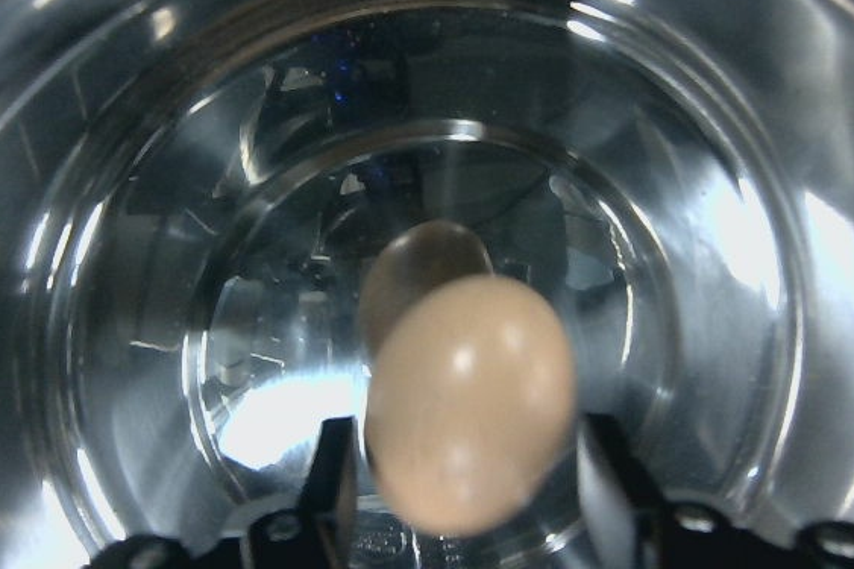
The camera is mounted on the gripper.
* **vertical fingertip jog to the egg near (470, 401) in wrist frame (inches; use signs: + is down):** -0.9
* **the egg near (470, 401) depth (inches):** 5.3
